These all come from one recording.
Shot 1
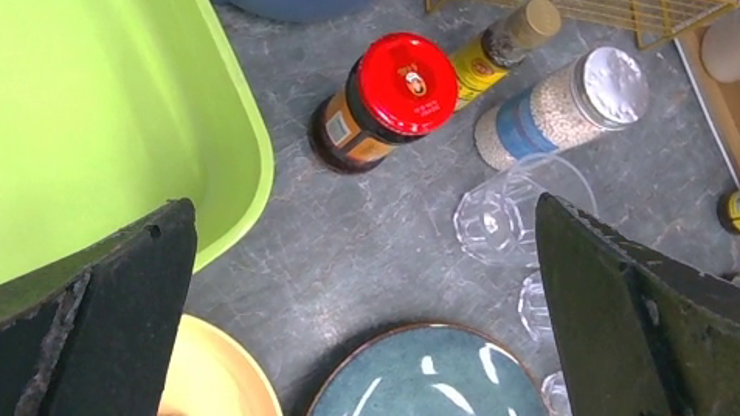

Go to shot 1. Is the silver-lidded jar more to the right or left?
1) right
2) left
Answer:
1)
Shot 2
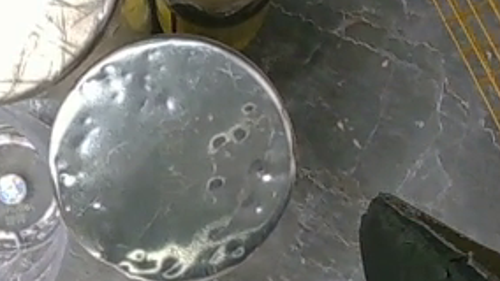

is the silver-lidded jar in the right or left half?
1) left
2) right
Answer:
1)
